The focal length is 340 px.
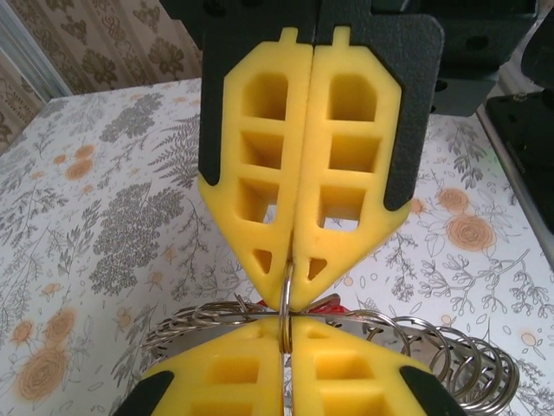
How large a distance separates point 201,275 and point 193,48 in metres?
0.453

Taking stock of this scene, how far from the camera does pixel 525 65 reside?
284mm

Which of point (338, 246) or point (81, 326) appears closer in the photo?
point (338, 246)

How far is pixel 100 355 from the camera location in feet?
0.963

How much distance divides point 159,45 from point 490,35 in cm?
63.2

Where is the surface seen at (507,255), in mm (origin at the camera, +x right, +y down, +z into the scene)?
(195, 40, 286)

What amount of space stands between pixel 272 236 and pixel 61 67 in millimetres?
773

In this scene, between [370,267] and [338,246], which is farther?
[370,267]

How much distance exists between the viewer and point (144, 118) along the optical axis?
53.6 centimetres

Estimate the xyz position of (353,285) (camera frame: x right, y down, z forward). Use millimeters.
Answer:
(64, 67, 294)

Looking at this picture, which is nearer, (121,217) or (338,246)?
(338,246)

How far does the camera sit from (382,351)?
2.74 inches

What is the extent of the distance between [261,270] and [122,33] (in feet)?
2.177

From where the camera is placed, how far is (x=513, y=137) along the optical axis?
35.9cm

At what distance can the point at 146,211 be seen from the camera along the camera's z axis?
0.399m

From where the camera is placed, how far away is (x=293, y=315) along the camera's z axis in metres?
0.089

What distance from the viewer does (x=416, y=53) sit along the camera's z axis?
0.224 feet
